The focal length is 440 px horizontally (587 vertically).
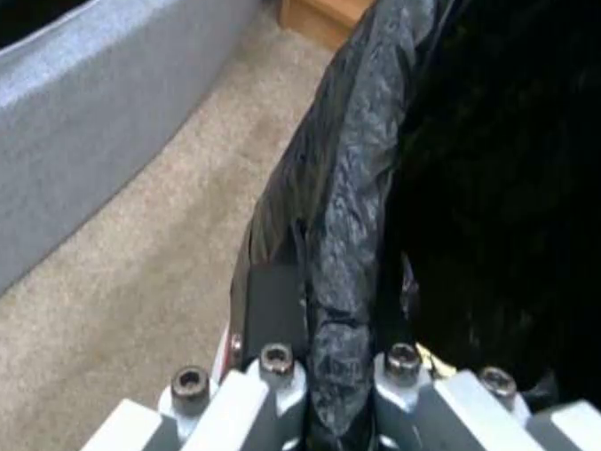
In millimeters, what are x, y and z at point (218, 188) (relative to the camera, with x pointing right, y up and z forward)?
(-116, 39, 608)

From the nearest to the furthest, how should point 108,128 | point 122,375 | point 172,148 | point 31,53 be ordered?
point 31,53, point 122,375, point 108,128, point 172,148

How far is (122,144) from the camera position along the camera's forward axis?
52.8 centimetres

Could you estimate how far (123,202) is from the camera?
55.8 cm

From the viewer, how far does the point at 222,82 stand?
0.718 m

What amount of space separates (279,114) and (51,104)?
370 mm

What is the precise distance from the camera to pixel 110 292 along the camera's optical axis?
49.2 centimetres

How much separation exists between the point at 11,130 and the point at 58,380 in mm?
193

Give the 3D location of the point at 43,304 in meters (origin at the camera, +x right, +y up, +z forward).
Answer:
(-0.291, -0.066, 0.465)

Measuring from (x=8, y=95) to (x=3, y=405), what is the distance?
0.747ft

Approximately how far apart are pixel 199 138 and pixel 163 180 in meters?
0.085

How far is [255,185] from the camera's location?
2.053 feet

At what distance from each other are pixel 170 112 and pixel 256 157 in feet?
0.437

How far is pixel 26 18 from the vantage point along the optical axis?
0.397m

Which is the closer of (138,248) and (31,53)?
(31,53)

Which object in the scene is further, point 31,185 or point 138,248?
point 138,248

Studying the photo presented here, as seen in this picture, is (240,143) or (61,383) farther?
(240,143)

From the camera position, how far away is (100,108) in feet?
1.543

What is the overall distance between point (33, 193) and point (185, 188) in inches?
7.87

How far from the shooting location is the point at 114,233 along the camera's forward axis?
532mm

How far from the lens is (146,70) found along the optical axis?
515mm

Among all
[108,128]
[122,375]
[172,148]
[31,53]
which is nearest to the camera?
[31,53]

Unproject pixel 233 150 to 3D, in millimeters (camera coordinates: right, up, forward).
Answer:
(-101, 84, 652)
